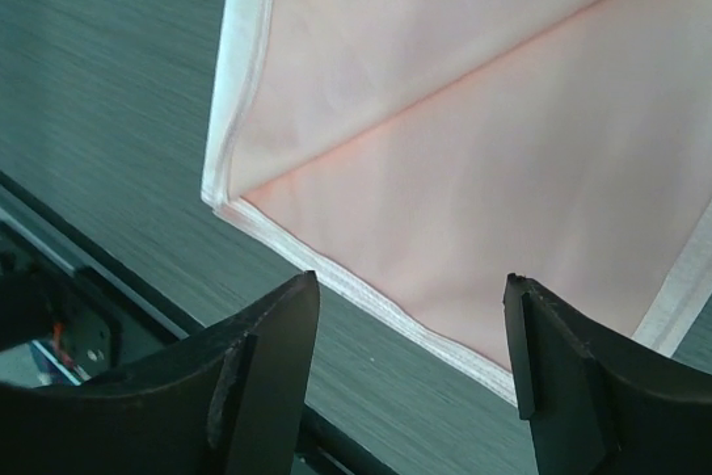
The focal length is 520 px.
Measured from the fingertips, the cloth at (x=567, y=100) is 9.5 cm away.
